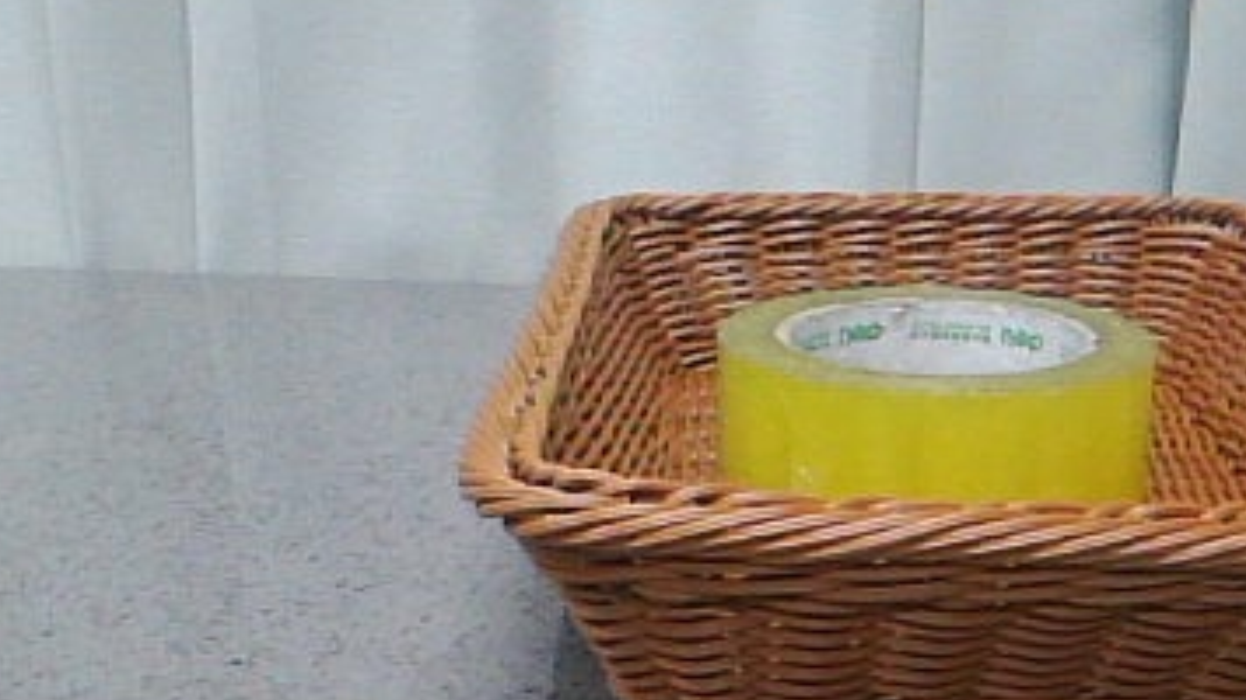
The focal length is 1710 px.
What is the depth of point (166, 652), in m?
0.39
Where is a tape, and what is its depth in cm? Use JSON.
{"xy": [852, 390], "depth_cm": 39.1}
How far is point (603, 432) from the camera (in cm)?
42.5
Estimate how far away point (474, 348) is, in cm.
66.5
